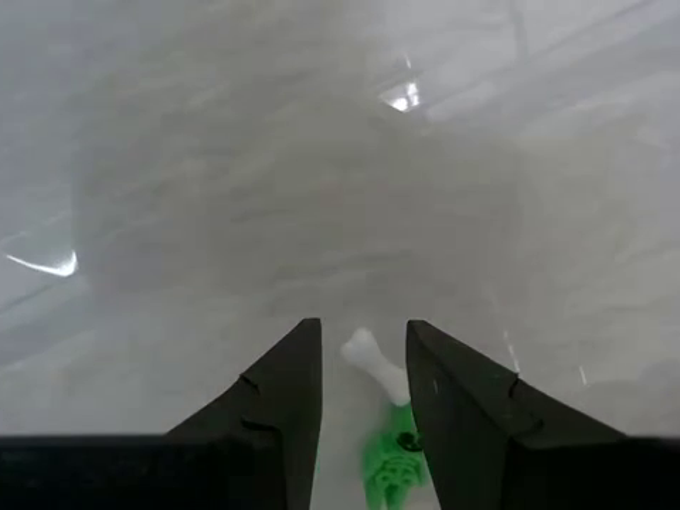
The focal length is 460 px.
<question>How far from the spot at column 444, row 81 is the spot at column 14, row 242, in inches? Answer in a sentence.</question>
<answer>The real-world distance between the spot at column 14, row 242 and the spot at column 444, row 81 is approximately 4.0 in.</answer>
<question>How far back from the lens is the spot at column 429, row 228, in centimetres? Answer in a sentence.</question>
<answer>The spot at column 429, row 228 sits 11.2 cm from the camera.</answer>
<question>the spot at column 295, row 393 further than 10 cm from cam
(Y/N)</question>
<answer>N.</answer>
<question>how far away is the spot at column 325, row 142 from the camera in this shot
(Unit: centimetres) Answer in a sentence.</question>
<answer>The distance from the camera to the spot at column 325, row 142 is 10.2 cm.</answer>
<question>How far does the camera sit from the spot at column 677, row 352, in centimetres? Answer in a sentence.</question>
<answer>In camera coordinates, the spot at column 677, row 352 has a depth of 13.7 cm.</answer>
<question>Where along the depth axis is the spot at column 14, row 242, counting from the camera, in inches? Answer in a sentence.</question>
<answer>From the viewpoint of this photo, the spot at column 14, row 242 is 4.0 in away.</answer>
